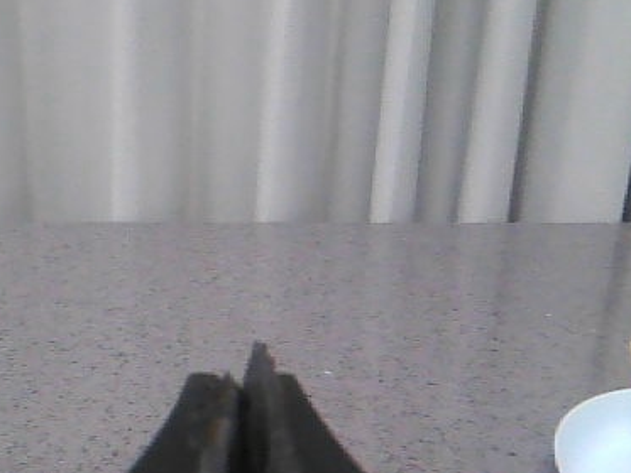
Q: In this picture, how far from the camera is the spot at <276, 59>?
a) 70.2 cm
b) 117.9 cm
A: a)
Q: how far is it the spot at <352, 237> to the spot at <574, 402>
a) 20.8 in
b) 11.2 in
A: b)
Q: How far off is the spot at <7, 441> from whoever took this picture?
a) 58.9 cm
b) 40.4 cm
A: b)
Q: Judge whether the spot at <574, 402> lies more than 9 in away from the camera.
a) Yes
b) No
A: a)
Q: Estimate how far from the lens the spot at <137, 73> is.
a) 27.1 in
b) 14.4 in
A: a)
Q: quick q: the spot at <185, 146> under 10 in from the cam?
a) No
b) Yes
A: a)
